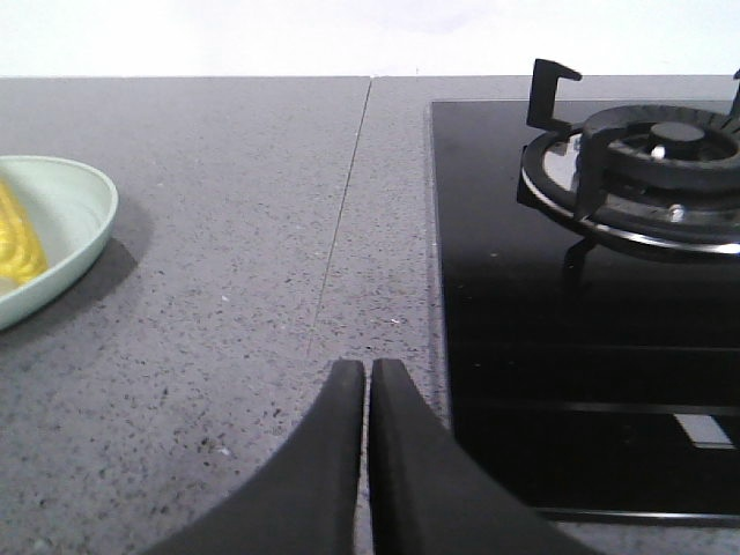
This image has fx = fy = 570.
The spot at pixel (350,448) is how far from the camera? Answer: Looks like 83mm.
depth from camera for the spot at pixel (630,132) Answer: The spot at pixel (630,132) sits about 373mm away.
Not the pixel distance, the real one: how far is the spot at pixel (350,448) from the spot at pixel (630,132)? Answer: Approximately 354mm.
Could you tell me how far apart the spot at pixel (555,346) and the spot at pixel (285,468) really are? Answer: Approximately 187mm.
